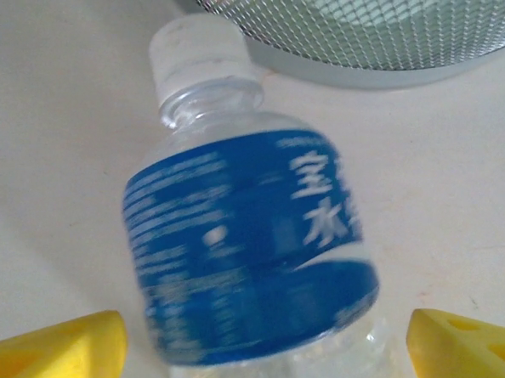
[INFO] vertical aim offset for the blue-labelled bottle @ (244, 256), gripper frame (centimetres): up 3.1
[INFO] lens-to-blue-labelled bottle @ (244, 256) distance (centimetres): 7.1
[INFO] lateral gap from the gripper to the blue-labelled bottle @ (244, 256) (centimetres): left 0.5
